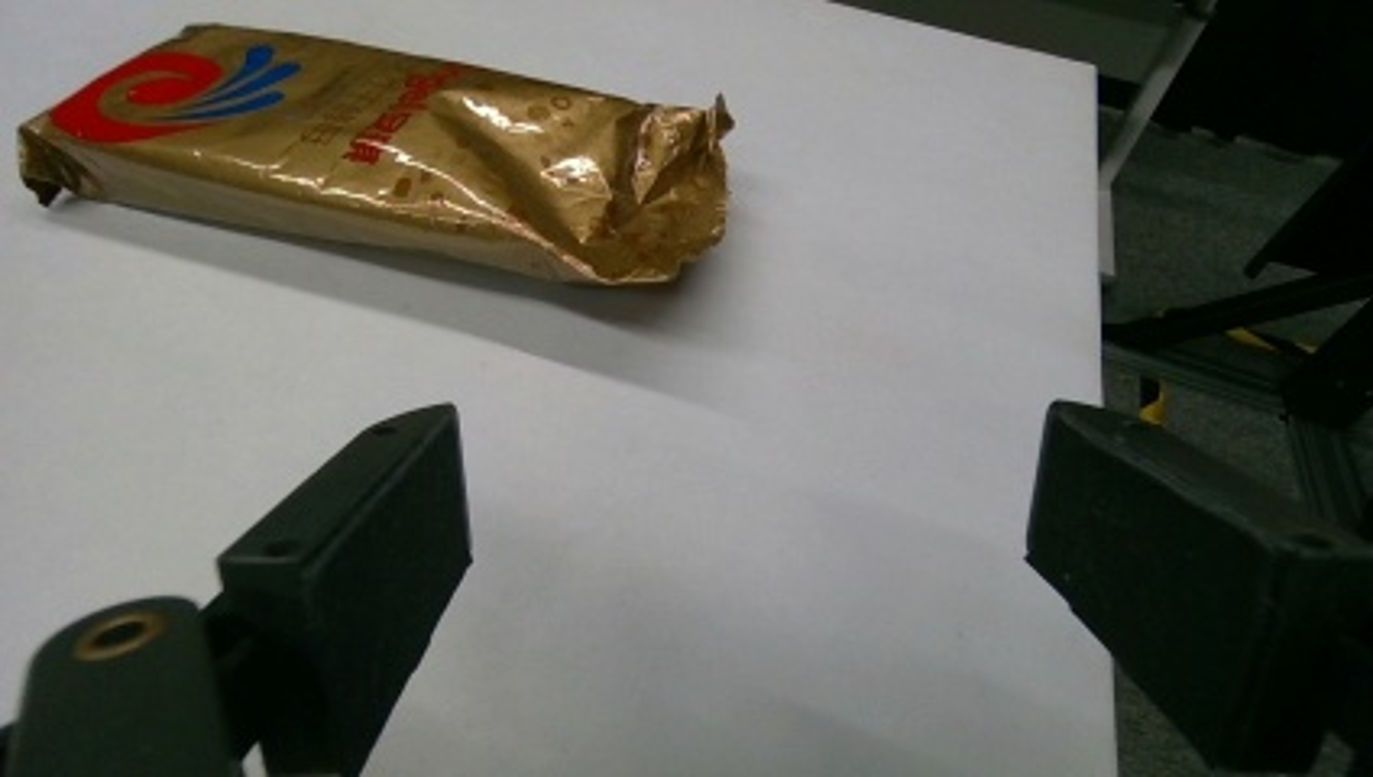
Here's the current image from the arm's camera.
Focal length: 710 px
Q1. The packet at (390, 147) length, in cm? Answer in a sentence.
A1. Lengthwise, the packet at (390, 147) comes in at around 17.8 cm.

